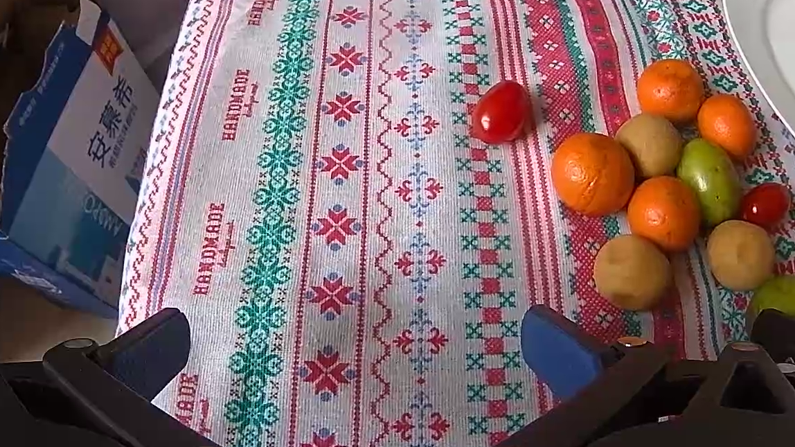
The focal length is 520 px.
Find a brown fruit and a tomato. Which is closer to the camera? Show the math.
Brown fruit: pixel (632, 273), depth: about 15.7 cm
Tomato: pixel (501, 114), depth: about 20.1 cm
Comparison: 15.7 < 20.1
Answer: brown fruit
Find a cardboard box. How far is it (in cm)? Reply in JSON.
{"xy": [47, 107], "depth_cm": 36.0}
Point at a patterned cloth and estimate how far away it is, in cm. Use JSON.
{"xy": [351, 258], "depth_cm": 19.2}
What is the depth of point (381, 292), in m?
0.185
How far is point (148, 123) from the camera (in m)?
0.519
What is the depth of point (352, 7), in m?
0.258
